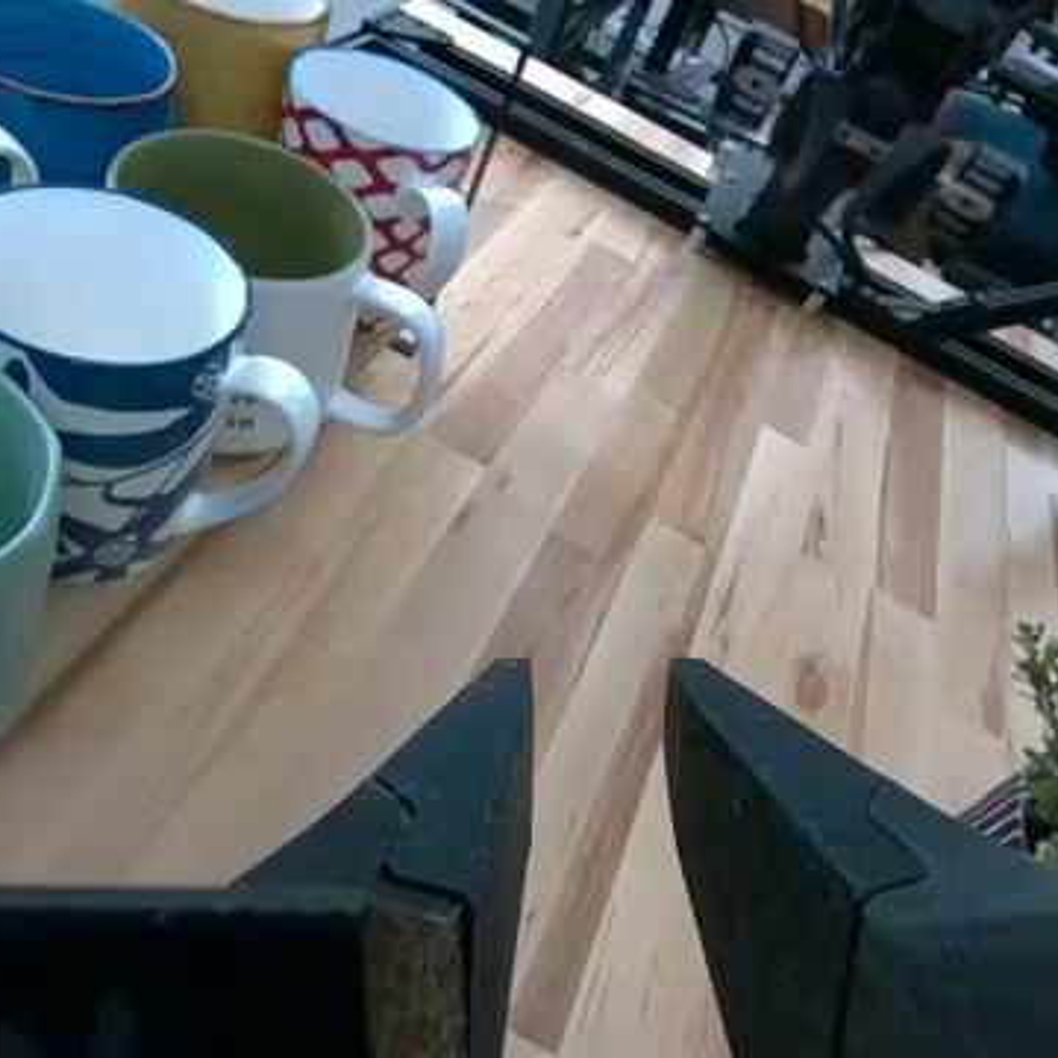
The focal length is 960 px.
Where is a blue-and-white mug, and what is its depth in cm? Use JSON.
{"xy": [89, 289], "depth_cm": 26.3}
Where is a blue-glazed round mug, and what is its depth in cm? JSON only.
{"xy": [69, 101], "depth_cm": 32.3}
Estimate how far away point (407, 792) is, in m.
0.071
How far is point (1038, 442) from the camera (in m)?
0.750
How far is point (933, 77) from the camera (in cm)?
54.2
